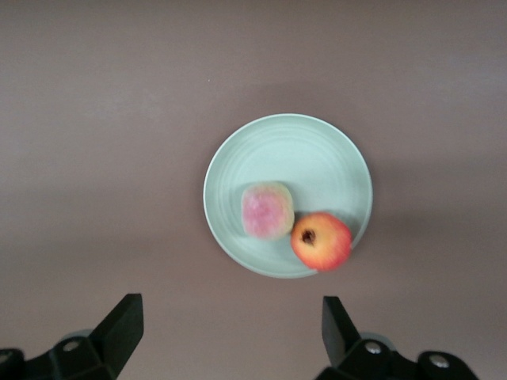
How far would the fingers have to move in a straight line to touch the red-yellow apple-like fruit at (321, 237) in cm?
24.4 cm
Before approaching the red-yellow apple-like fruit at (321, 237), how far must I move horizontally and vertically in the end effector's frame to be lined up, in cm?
9.6 cm to the right, 2.5 cm down
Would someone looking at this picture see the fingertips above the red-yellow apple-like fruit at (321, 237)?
no
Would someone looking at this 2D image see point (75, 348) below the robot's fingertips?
yes
